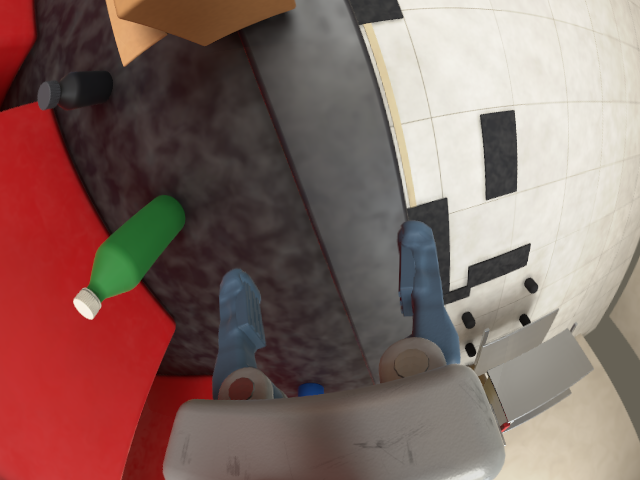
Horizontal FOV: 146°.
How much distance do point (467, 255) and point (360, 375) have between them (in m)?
1.339

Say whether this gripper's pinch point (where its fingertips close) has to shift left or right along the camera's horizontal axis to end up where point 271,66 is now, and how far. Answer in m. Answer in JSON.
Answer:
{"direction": "left", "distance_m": 0.058}

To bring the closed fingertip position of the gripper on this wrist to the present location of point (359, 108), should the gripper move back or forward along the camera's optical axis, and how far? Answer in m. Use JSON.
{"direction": "forward", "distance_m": 0.147}

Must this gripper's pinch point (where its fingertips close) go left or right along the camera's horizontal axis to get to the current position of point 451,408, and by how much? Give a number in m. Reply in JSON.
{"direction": "right", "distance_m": 0.021}

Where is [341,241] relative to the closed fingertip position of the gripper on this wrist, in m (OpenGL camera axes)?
(0.030, 0.009, -0.243)

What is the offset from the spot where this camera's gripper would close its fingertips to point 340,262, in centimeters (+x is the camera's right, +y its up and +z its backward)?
(3.0, -2.3, -26.3)

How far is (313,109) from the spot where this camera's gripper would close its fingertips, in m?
0.222

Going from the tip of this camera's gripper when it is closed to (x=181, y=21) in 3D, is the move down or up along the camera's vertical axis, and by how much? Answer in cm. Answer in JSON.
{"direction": "up", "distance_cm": 18.4}

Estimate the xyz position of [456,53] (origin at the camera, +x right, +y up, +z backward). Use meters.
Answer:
(0.710, 0.971, -0.921)

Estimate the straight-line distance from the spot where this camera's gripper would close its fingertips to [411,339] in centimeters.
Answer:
6.6

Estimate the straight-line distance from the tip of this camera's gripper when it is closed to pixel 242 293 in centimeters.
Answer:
4.1

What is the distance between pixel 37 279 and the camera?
0.681 ft

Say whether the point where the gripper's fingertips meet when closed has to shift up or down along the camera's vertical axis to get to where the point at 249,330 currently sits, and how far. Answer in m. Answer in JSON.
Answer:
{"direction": "down", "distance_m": 0.024}

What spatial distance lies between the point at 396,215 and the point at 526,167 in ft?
5.272

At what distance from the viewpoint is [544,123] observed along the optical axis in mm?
1059

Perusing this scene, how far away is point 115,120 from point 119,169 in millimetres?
90

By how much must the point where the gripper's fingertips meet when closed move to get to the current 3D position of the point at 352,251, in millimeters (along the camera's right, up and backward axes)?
(47, -6, -253)

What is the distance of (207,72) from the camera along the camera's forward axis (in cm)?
27.6

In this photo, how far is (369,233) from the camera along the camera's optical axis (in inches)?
14.16

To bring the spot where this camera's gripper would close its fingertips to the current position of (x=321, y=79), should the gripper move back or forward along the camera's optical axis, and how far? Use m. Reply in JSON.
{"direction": "forward", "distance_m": 0.128}
